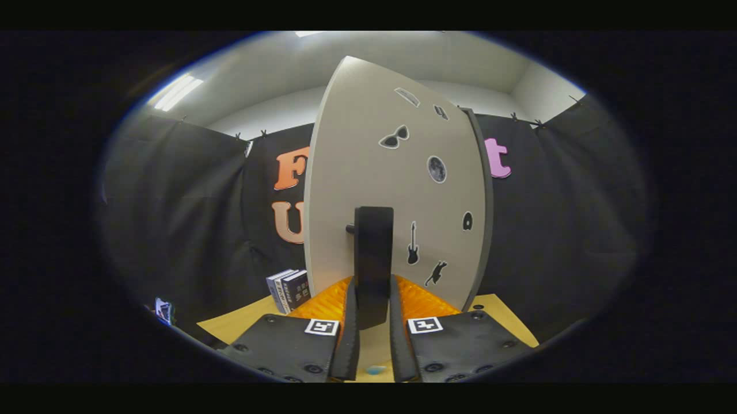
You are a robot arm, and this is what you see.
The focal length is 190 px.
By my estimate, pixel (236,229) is 1.136 metres from the camera.
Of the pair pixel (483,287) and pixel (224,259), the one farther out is pixel (224,259).
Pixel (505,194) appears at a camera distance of 0.829 metres.
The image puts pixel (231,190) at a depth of 1.135 metres.
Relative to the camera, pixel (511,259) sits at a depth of 0.805 metres.
